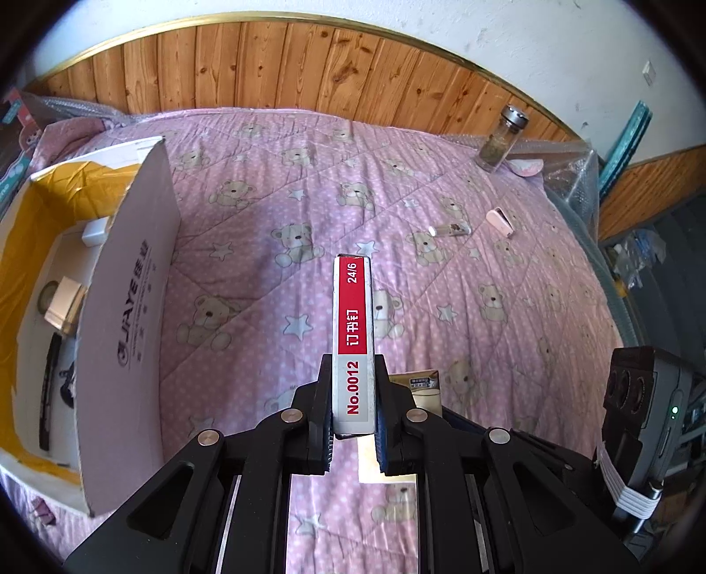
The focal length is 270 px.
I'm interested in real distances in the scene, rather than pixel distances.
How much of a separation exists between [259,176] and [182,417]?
1.062 ft

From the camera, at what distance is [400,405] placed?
0.086 m

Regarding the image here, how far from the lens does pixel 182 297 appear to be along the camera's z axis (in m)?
0.241

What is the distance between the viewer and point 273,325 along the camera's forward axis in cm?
25.3

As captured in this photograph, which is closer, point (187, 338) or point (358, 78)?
point (187, 338)

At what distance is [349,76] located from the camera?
438 mm

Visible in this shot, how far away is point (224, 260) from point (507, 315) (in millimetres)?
370

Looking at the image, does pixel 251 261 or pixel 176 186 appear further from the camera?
pixel 176 186

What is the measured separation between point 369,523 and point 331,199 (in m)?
0.383

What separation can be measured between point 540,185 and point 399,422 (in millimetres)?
904

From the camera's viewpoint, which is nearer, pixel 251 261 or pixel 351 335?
pixel 351 335

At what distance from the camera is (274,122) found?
0.444m

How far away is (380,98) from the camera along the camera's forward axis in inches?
19.41

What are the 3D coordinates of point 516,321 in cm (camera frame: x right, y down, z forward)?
(23.8, 4.1, 33.7)

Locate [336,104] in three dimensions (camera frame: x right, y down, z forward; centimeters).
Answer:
(-3.0, -41.4, 49.9)

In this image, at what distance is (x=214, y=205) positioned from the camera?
0.309 m

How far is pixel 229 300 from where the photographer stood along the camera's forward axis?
0.828 ft

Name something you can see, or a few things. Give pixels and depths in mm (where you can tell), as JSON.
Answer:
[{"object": "pink quilted bedspread", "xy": [486, 274], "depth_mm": 365}, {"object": "pale pink clip-like case", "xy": [501, 221], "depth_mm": 429}, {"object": "slim white-and-red cardboard staple box", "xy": [353, 340], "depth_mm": 96}, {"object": "metal lid", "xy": [515, 115], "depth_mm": 439}, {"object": "small clear vial", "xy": [450, 230]}]
